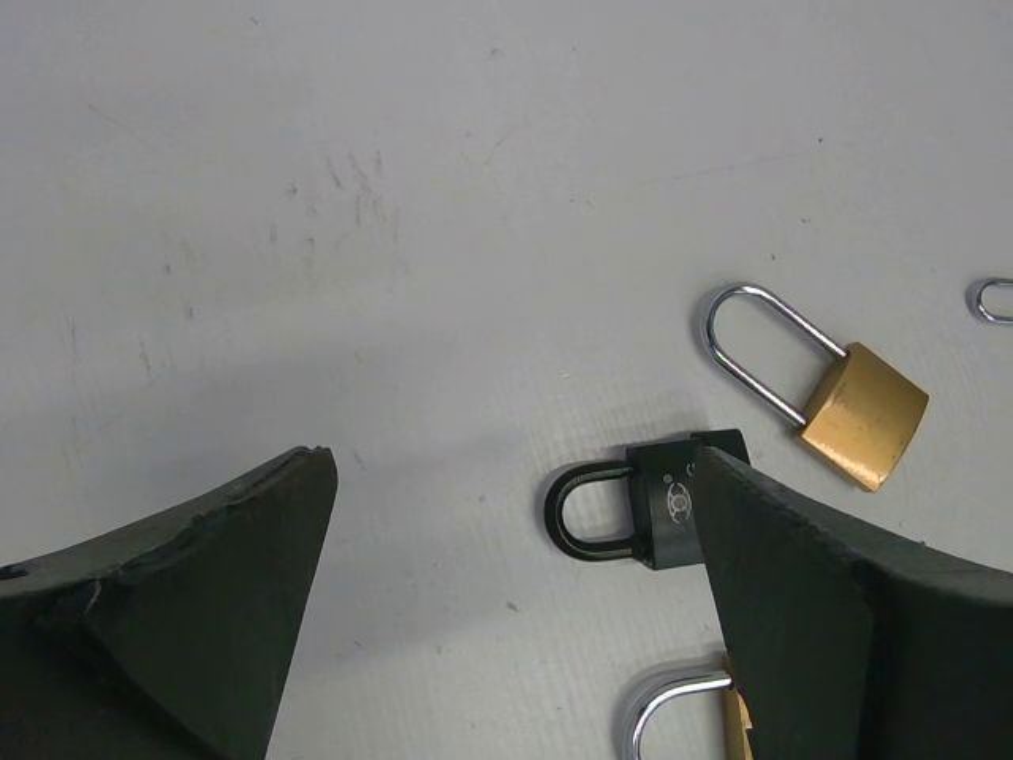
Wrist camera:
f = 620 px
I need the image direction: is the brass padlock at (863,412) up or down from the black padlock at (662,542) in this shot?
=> up
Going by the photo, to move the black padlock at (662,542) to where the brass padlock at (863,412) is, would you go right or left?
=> right
